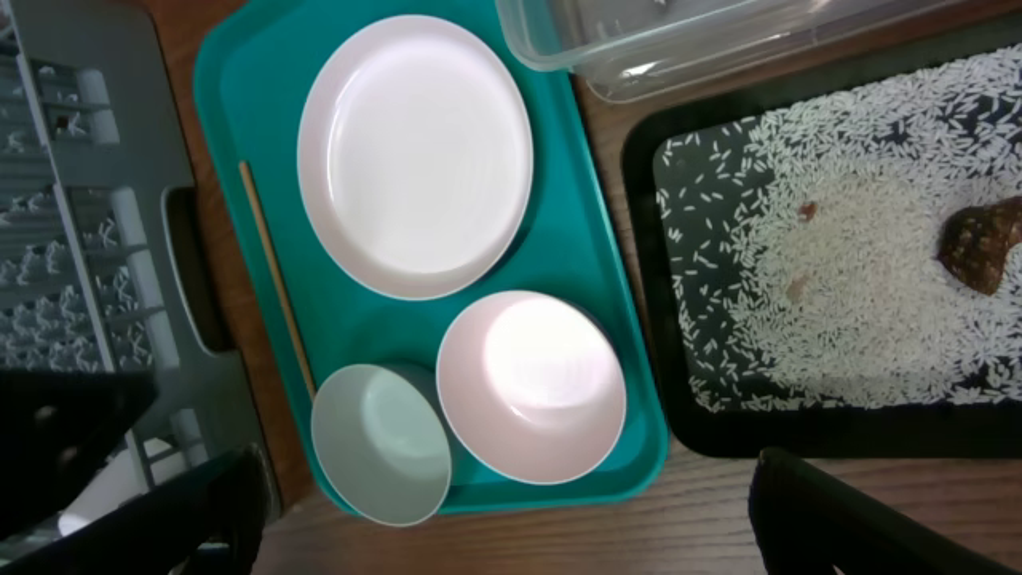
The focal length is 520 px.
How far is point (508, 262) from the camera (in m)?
0.350
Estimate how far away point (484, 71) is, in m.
0.327
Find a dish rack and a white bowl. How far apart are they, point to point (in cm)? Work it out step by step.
Dish rack: at (107, 310), depth ~ 39.2 cm
White bowl: at (530, 377), depth ~ 35.1 cm
Difference in the image plane ~ 32.4 cm
Depth difference = 39.2 - 35.1 = 4.1 cm
Straight-line distance = sqrt(difference in the image plane**2 + depth difference**2) = sqrt(32.4**2 + 4.1**2) = 32.7 cm
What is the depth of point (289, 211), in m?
0.422
